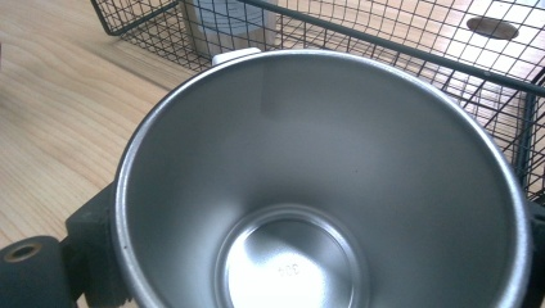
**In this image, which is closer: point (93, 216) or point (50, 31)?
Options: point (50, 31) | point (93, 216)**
point (93, 216)

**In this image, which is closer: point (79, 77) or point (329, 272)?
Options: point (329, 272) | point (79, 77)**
point (329, 272)

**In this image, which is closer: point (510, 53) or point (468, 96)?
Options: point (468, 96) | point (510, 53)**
point (468, 96)

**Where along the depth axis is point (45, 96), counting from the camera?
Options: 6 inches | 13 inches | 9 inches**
9 inches

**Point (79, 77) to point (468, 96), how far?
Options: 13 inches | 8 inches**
13 inches

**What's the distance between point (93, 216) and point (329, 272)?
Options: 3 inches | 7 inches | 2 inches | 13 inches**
3 inches

